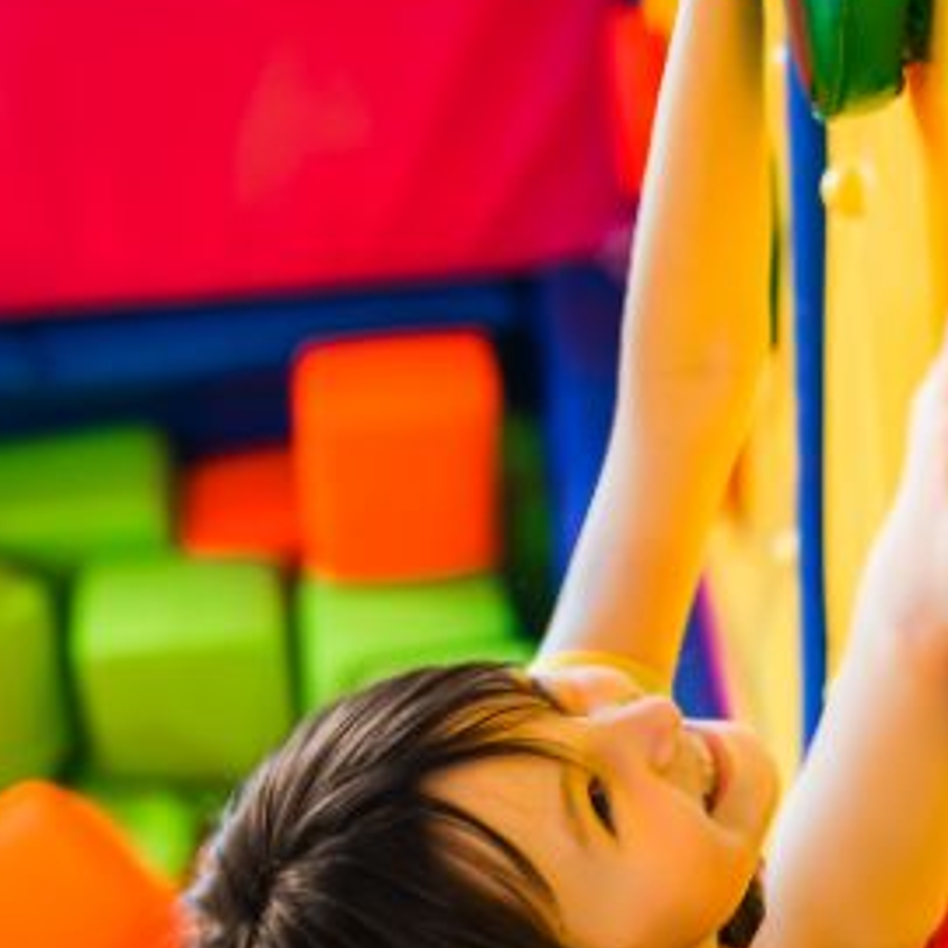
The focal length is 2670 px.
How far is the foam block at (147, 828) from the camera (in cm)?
182.9
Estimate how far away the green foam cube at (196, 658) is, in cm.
180.6
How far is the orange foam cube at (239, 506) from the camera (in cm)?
192.1
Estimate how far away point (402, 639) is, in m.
1.787
